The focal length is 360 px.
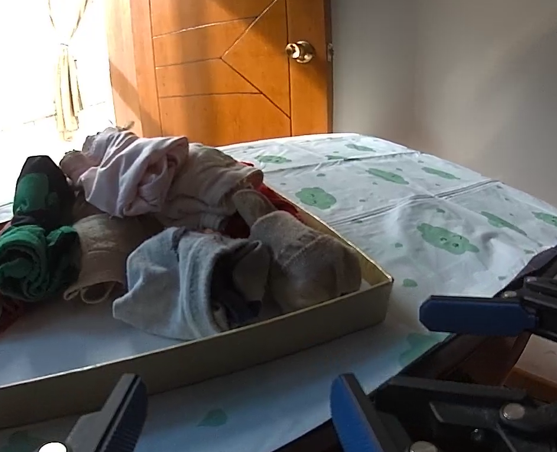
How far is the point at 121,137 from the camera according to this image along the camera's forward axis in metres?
0.30

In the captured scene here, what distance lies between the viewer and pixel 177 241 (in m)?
0.21

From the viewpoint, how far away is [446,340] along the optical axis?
0.20 metres

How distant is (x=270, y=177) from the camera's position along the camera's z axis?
20.15 inches

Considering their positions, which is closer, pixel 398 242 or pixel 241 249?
pixel 241 249

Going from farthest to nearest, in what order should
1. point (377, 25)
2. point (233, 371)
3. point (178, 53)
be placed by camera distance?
1. point (178, 53)
2. point (377, 25)
3. point (233, 371)

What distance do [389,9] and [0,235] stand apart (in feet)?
3.30

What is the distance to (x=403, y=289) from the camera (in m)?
0.26

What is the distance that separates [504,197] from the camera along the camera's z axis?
48.3cm

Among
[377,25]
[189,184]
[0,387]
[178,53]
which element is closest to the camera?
[0,387]

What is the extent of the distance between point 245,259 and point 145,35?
1.36m

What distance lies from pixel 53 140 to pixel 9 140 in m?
0.38

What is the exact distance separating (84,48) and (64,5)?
439 millimetres

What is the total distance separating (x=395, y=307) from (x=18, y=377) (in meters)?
0.25

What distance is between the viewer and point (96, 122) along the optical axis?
2.69 meters

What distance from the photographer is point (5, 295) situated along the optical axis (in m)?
0.20

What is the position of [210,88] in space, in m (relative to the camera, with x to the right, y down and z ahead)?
(-0.221, -0.486, 1.187)

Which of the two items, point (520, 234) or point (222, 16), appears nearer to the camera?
point (520, 234)

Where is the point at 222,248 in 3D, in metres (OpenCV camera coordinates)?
(-0.031, 0.012, 0.199)

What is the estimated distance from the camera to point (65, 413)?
5.62 inches

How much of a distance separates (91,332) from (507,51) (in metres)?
1.02

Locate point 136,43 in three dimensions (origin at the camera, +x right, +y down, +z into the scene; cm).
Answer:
(-53.4, -76.1, 125.4)

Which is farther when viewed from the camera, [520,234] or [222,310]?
[520,234]
